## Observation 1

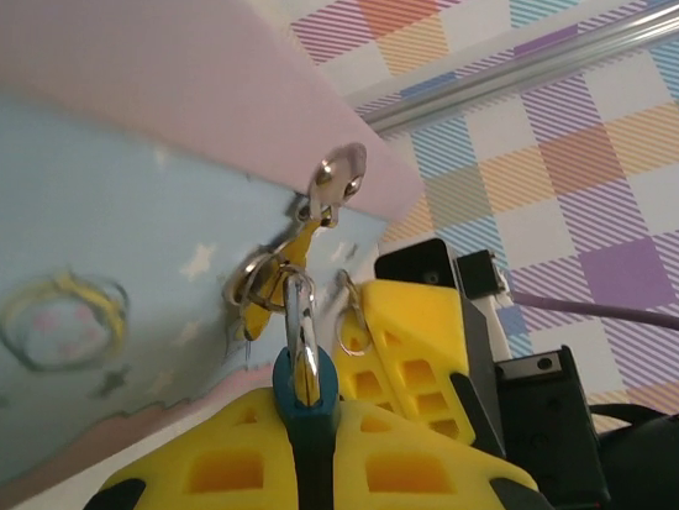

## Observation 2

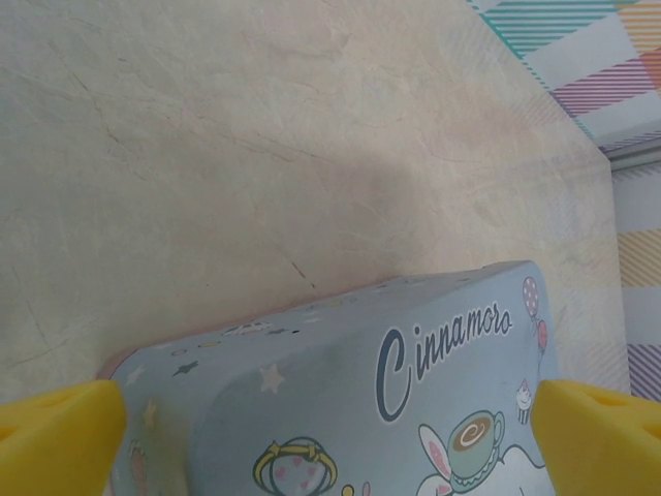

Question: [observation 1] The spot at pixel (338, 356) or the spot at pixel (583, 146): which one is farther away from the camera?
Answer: The spot at pixel (583, 146)

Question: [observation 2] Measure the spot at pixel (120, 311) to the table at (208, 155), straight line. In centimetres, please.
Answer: 6.9 centimeters

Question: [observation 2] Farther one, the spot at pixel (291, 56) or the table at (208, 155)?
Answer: The spot at pixel (291, 56)

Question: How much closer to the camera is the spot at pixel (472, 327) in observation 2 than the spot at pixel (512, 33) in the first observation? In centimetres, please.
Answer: 55.2 centimeters

